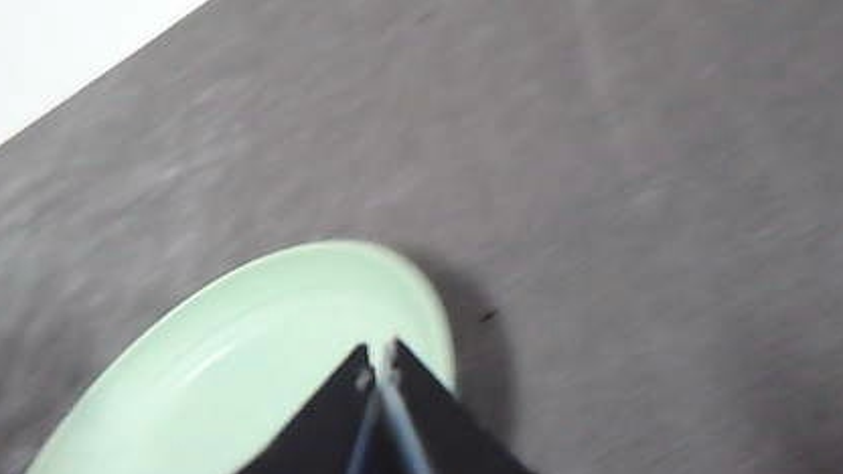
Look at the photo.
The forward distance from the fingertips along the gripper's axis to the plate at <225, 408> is 186 millimeters.
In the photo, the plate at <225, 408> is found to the left of the gripper.
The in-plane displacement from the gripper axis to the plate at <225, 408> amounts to 60 millimeters to the left and 136 millimeters down.
